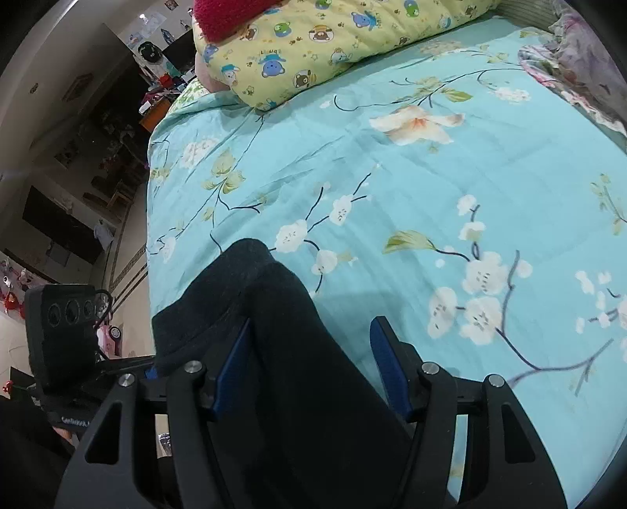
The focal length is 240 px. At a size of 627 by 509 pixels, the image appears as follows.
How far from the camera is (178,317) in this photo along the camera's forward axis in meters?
0.141

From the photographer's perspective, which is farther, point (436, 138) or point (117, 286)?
point (117, 286)

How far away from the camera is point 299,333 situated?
4.63 inches

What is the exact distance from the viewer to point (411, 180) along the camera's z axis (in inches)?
5.76

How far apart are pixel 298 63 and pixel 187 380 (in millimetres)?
318

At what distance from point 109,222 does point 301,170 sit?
4.146m

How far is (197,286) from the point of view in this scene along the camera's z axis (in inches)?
5.59

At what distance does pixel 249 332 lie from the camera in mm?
114

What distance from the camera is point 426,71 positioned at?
0.595ft

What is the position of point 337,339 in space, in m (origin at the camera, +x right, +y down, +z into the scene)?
(0.016, 0.045, 0.132)

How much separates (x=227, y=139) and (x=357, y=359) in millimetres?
302

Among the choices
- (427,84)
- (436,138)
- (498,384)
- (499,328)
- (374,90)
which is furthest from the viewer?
(374,90)

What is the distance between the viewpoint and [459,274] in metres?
0.112

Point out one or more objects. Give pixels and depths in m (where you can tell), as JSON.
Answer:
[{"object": "red blanket", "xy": [231, 15]}, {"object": "pants", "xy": [282, 320], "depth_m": 0.117}]

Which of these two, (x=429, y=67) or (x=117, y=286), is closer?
(x=429, y=67)

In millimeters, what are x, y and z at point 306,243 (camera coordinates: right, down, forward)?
(-3, -12, 166)

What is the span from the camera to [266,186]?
0.683ft

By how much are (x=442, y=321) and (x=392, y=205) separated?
78 millimetres
